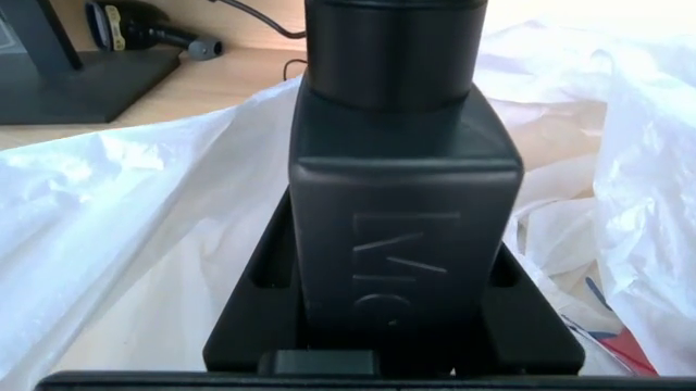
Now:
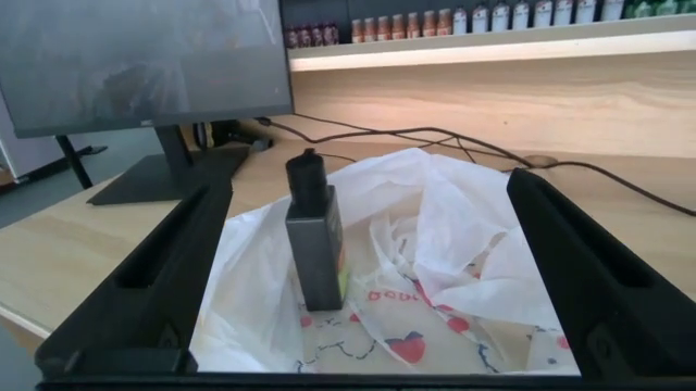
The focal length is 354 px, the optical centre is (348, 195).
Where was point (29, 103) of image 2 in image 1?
out of view
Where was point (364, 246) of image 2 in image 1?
hidden
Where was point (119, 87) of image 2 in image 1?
out of view
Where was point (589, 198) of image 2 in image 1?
out of view
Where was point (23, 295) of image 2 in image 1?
out of view
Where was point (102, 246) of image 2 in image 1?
out of view
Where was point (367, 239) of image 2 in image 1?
hidden
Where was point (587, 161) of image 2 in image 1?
out of view
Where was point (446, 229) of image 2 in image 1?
out of view
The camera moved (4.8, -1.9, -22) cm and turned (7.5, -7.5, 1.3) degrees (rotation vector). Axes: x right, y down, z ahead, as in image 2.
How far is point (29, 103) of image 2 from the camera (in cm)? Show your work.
In image 1: out of view, so can't triangulate
Estimated depth ≈ 55.7 cm
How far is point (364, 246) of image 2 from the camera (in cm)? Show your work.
In image 1: hidden, so can't triangulate
Estimated depth ≈ 38.7 cm
